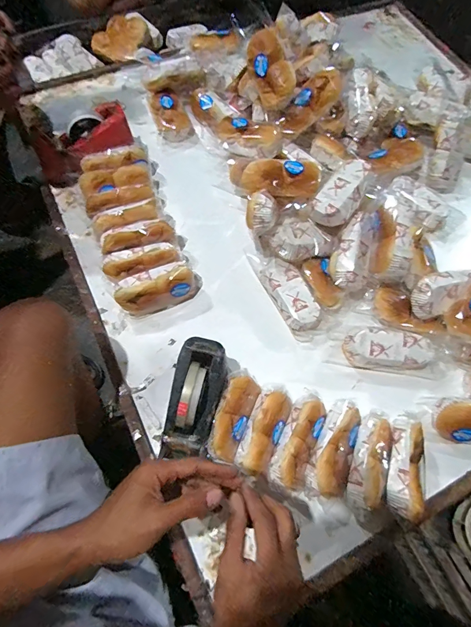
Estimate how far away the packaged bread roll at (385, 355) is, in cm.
61.5
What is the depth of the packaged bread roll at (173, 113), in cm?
82.9
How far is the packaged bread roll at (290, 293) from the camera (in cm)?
65.2
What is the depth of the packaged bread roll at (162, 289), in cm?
65.1
